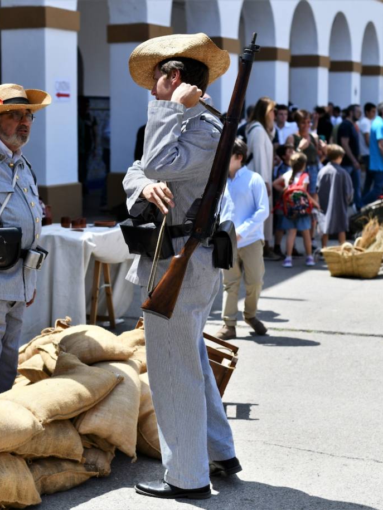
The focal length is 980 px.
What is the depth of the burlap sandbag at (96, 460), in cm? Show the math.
Opposite edges: (83, 457), (113, 457)
Physical size ≈ 13.5 cm
Apparent size = 113 - 83 = 30 px
Distance = focal length * physical size / apparent size = 980 * 13.5 / 30 = 441.0 cm
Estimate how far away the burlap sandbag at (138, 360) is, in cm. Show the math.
Opposite edges: (139, 346), (140, 373)
Physical size ≈ 15.1 cm
Apparent size = sqrt((140 - 139)^2 + (373 - 346)^2) = 27 px
Distance = focal length * physical size / apparent size = 980 * 15.1 / 27 = 548.1 cm
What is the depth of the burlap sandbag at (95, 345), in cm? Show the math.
Opposite edges: (64, 330), (125, 360)
Physical size ≈ 33.6 cm
Apparent size = sqrt((125 - 64)^2 + (360 - 330)^2) = 68 px
Distance = focal length * physical size / apparent size = 980 * 33.6 / 68 = 484.2 cm
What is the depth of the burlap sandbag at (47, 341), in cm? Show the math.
Opposite edges: (20, 364), (72, 325)
Physical size ≈ 35.2 cm
Apparent size = sqrt((72 - 20)^2 + (364 - 325)^2) = 65 px
Distance = focal length * physical size / apparent size = 980 * 35.2 / 65 = 530.7 cm
